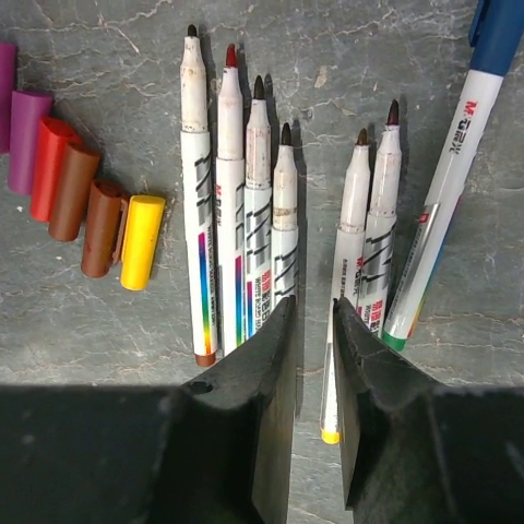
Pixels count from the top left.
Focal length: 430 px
Q: What's the actual width across the yellow cap located at x=146, y=207 (centimeters)?
A: 1.2
Q: Which is the far one, the magenta cap located at x=30, y=106 or the blue cap located at x=500, y=21?
A: magenta cap
